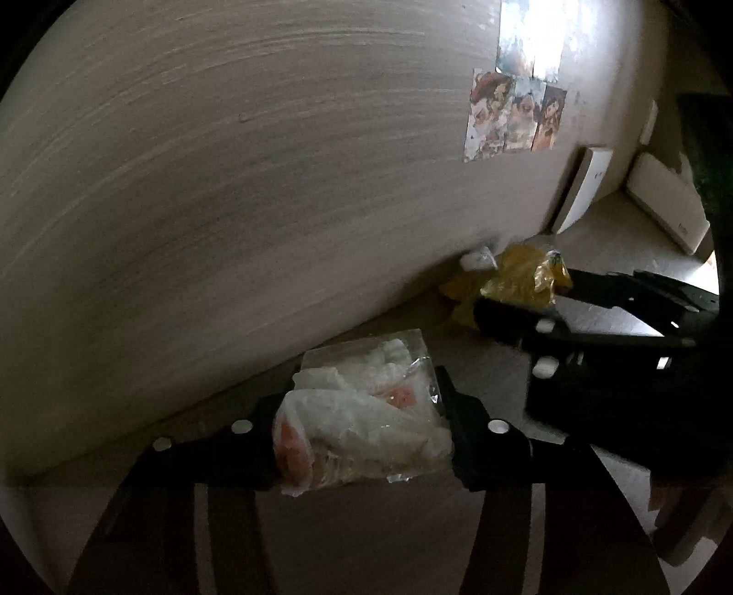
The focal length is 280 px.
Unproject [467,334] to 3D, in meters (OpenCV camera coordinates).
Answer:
(0.053, 0.015, 0.142)

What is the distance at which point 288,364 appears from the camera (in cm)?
13.2

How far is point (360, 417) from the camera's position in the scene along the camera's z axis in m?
0.08

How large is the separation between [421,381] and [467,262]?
7.0cm

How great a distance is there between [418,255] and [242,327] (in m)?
0.08

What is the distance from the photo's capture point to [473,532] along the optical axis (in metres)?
0.08

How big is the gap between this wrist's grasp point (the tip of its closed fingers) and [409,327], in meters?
0.04

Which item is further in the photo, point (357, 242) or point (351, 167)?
point (357, 242)

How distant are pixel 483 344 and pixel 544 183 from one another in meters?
0.11

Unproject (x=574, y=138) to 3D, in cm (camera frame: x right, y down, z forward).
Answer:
(13.7, -11.0, 12.3)

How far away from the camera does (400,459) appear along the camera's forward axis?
0.249 feet

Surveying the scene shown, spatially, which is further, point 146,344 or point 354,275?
point 354,275

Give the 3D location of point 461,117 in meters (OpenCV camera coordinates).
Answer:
(0.033, -0.066, 0.078)

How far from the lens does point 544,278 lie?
12.5cm

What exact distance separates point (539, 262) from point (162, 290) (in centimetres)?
16.5

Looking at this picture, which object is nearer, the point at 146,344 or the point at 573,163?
the point at 146,344

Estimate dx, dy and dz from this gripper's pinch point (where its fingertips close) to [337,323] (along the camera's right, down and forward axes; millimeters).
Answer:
(-13, -26, 0)

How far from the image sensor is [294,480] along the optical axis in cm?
7.2

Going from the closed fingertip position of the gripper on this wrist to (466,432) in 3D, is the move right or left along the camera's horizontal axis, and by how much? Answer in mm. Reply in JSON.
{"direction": "right", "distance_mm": 29}

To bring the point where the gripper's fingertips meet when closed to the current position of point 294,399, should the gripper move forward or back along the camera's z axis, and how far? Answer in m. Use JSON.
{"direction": "back", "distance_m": 0.041}

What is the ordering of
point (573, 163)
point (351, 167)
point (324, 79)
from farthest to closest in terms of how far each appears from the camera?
point (573, 163) > point (351, 167) > point (324, 79)

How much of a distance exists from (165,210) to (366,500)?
121 mm

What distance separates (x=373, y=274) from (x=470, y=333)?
0.06 metres

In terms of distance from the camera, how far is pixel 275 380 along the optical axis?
0.13 metres

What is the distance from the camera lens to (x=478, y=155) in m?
0.10

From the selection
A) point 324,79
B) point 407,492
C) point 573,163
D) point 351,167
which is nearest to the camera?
point 324,79

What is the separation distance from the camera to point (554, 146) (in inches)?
4.69
